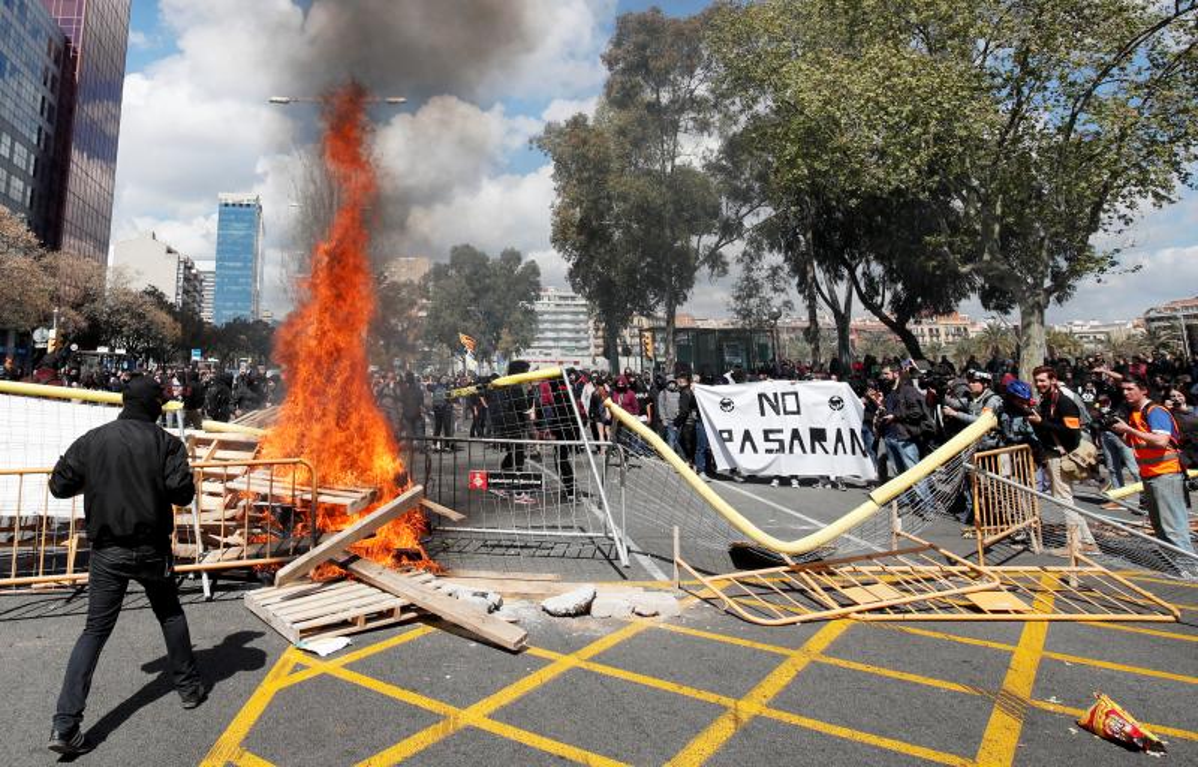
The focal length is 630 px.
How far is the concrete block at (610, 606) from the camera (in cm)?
479.3
